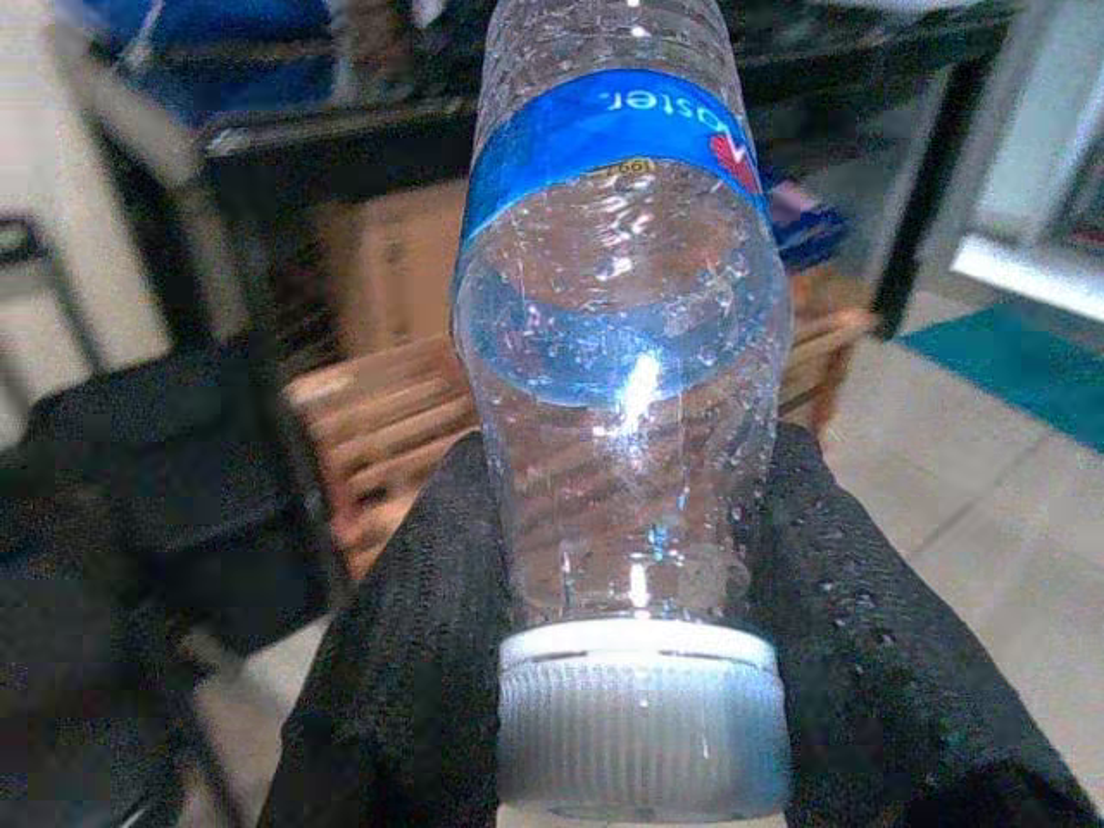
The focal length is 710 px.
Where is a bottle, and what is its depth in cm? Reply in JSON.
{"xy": [623, 301], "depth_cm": 7.6}
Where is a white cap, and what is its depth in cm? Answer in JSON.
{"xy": [642, 720], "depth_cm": 6.2}
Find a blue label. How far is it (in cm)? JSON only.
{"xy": [611, 116], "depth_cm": 8.7}
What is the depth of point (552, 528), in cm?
7.2
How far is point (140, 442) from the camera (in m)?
0.937
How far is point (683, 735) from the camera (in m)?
0.061
